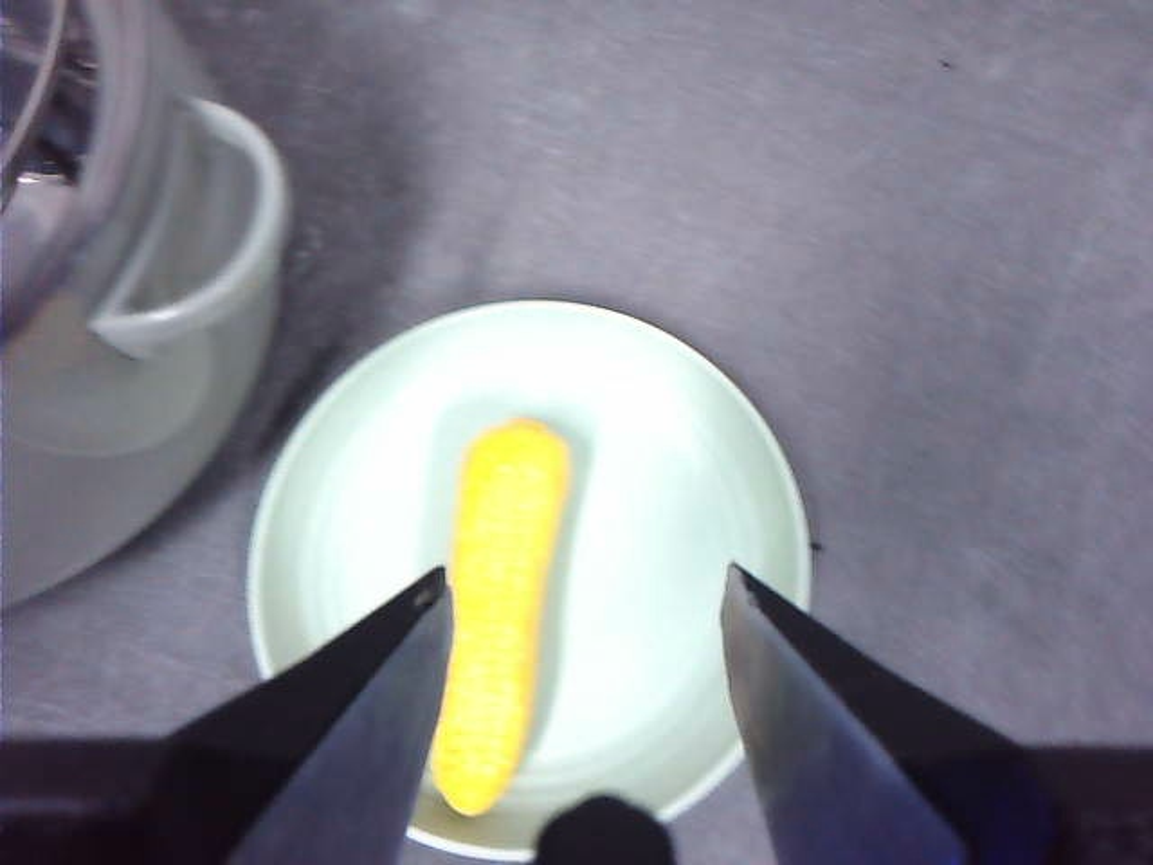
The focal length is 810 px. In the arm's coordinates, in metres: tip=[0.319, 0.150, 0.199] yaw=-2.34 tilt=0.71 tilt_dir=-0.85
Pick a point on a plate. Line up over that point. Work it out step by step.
Plate: at (681, 494)
Going straight down, the gripper lands at: (551, 661)
Gap right in the image ≈ 0.051 m
Gap up in the image ≈ 0.064 m
Image right, in the arm's axes = (cos(yaw), sin(yaw)) = (cos(-2.34), sin(-2.34)) = (-0.696, -0.718)
Image up, in the arm's axes = (-sin(yaw), cos(yaw)) = (0.718, -0.696)
Move = gap right · image right + gap up · image up = 0.051 · (-0.696, -0.718) + 0.064 · (0.718, -0.696) = (0.010, -0.081) m
Goal = tip + move = (0.319, 0.150) + (0.010, -0.081) = (0.329, 0.069) m
Length of the move = √(0.010² + (-0.081)²) = 0.082 m
Lined up before the move (within 0.02 m)? 0.082 ≥ 0.02, so no
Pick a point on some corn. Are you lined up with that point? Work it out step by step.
Corn: at (514, 478)
Going straight down, the gripper lands at: (551, 661)
Gap right in the image ≈ -0.017 m
Gap up in the image ≈ 0.059 m
Image right, in the arm's axes = (cos(yaw), sin(yaw)) = (cos(-2.34), sin(-2.34)) = (-0.696, -0.718)
Image up, in the arm's axes = (-sin(yaw), cos(yaw)) = (0.718, -0.696)
Move = gap right · image right + gap up · image up = -0.017 · (-0.696, -0.718) + 0.059 · (0.718, -0.696) = (0.054, -0.029) m
Goal = tip + move = (0.319, 0.150) + (0.054, -0.029) = (0.373, 0.121) m
Length of the move = √(0.054² + (-0.029)²) = 0.061 m
Lined up (within 0.02 m)? 0.061 ≥ 0.02, so no
